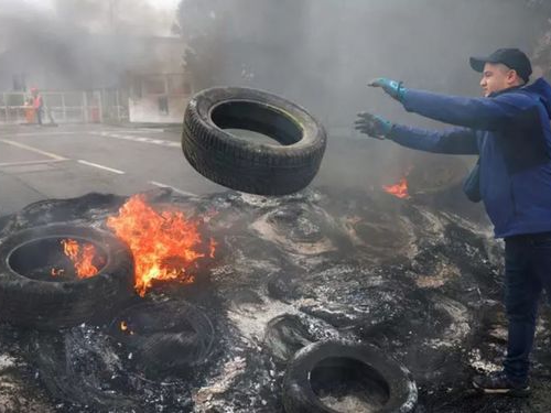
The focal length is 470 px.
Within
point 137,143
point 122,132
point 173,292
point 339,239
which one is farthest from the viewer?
point 122,132

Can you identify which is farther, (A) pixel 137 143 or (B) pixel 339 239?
(A) pixel 137 143

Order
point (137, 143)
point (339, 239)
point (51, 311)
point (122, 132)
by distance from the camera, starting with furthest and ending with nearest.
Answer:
point (122, 132)
point (137, 143)
point (339, 239)
point (51, 311)

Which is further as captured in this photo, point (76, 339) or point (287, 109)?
point (287, 109)

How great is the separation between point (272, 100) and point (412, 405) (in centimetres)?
294

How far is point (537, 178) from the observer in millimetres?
2676

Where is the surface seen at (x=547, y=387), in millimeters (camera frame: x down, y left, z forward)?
(1230, -1847, 3097)

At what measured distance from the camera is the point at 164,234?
182 inches

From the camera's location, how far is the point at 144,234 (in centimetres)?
457

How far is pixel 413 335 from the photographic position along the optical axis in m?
3.61

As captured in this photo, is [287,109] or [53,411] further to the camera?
[287,109]

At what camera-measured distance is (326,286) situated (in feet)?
13.5

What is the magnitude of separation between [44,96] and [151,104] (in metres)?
4.98

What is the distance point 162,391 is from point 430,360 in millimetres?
1860

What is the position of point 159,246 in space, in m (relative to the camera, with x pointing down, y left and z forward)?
(0.37, 1.07, 4.40)

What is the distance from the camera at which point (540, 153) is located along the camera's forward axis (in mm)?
2676

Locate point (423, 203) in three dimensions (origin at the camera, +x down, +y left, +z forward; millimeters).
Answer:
(-46, -2045, 6379)

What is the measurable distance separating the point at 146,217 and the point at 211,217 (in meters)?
0.78

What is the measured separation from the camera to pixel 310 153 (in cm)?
373

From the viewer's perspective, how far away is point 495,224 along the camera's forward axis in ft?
9.54

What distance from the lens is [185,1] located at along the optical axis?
13873 mm

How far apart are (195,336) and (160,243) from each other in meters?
1.40

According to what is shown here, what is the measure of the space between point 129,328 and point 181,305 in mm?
397
